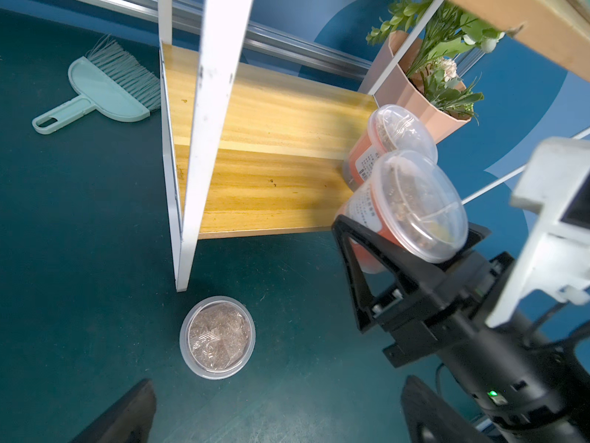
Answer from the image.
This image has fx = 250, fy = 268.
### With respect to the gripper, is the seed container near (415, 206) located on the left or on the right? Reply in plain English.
To line up with the seed container near (415, 206), the gripper must shift right.

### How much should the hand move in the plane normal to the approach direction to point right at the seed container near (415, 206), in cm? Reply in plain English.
In the gripper's frame, pointing the fingers straight at the seed container near (415, 206) calls for a shift of 8.9 cm right and 3.2 cm up.

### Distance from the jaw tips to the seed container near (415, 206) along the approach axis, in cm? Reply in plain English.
The along-axis distance from the fingertips to the seed container near (415, 206) works out to 9.0 cm.

